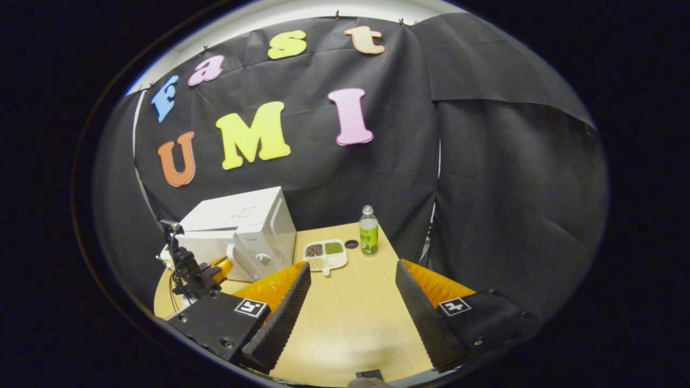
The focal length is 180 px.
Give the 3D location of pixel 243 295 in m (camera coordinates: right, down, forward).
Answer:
(-0.065, 0.070, 0.078)

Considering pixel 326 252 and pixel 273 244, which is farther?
pixel 326 252

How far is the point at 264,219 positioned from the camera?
0.433 metres

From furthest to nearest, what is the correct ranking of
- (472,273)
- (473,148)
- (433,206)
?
(433,206), (472,273), (473,148)

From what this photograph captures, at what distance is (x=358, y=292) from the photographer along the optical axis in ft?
1.424

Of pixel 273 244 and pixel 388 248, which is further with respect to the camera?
pixel 388 248

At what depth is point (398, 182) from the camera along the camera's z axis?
847 mm

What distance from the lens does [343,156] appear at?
76.1cm

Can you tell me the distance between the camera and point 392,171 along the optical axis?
0.820 metres

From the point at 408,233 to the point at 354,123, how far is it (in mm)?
781

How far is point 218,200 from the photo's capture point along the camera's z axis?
2.037 ft

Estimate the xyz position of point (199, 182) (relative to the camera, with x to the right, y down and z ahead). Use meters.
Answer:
(-0.804, -0.096, 0.678)

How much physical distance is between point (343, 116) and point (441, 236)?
0.922 m

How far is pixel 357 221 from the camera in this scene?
919mm

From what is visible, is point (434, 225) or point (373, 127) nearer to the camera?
point (373, 127)

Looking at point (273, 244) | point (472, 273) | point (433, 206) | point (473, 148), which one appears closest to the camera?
point (273, 244)

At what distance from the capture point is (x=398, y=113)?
27.50 inches

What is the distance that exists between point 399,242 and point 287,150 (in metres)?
0.891

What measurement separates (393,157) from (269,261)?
0.722 metres

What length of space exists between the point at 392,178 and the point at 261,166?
2.114 ft

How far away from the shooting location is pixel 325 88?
0.627 m

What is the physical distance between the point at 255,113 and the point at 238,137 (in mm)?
151

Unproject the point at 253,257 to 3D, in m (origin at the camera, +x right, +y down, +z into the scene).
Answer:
(-0.274, 0.197, 0.427)
